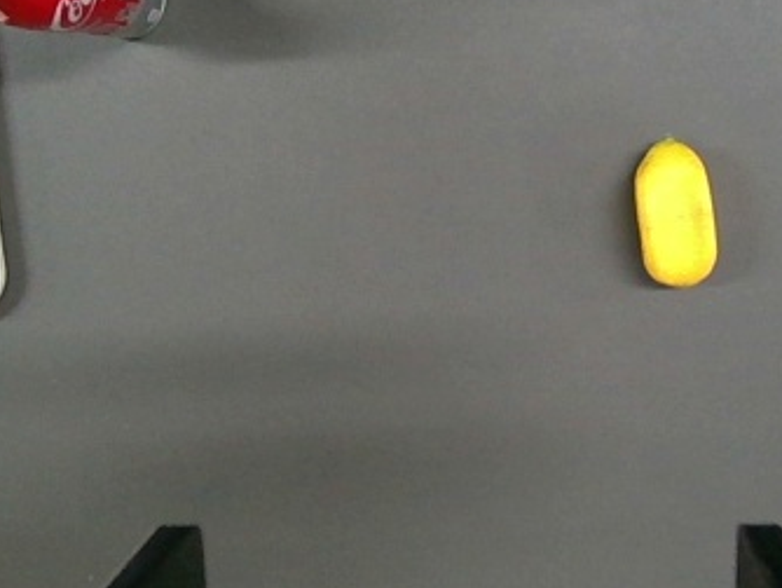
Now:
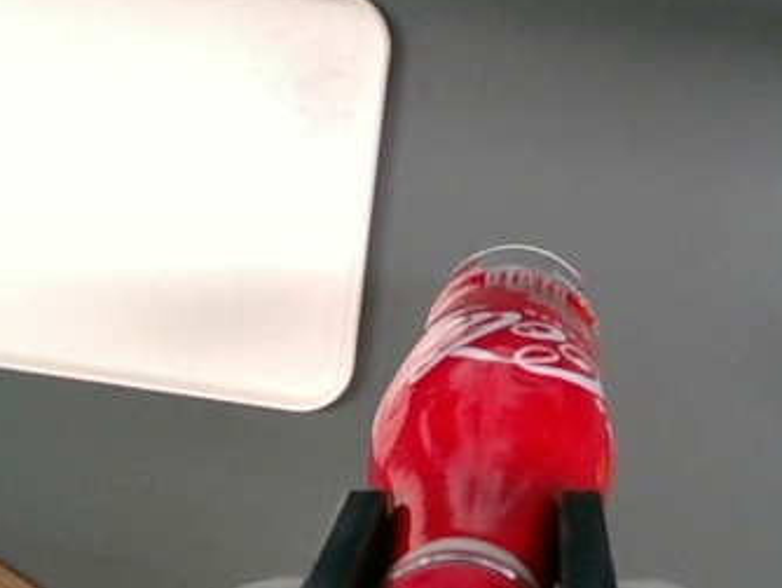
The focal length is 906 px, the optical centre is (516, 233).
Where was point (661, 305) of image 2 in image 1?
[295, 154]
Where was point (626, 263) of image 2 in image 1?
[250, 117]
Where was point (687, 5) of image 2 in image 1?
out of view
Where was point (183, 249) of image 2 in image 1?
out of view
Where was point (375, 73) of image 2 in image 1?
out of view
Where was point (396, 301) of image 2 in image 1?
[33, 198]
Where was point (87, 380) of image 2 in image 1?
out of view
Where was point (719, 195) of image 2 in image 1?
[327, 30]
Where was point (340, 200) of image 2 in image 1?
out of view
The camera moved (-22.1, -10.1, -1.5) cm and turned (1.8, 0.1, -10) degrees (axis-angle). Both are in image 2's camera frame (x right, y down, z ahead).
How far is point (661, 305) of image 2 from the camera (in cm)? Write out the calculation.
Same point in image 1: (295, 154)
Lens distortion: small
With the camera's turn undone = (295, 154) rotated by (-1.8, -0.1, 10) degrees = (309, 145)
Parallax in x = 309 − 661 = -352 px
Pixels from centre = 309 − 516 = -207 px
Depth = (focal length × move right − pixels from centre × move ahead) / parallax = (906 × (-22.1) − (-207) × (-1.5)) / (-352) = (-20022.6 − 310.5) / (-352) = -20333.1 / (-352) = 57.8 cm
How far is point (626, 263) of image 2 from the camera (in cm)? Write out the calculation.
Same point in image 1: (250, 117)
Lens distortion: small
With the camera's turn undone = (250, 117) rotated by (-1.8, -0.1, 10) degrees = (271, 101)
Parallax in x = 271 − 626 = -355 px
Pixels from centre = 271 − 516 = -245 px
Depth = (focal length × move right − pixels from centre × move ahead) / parallax = (906 × (-22.1) − (-245) × (-1.5)) / (-355) = (-20022.6 − 367.5) / (-355) = -20390.1 / (-355) = 57.4 cm
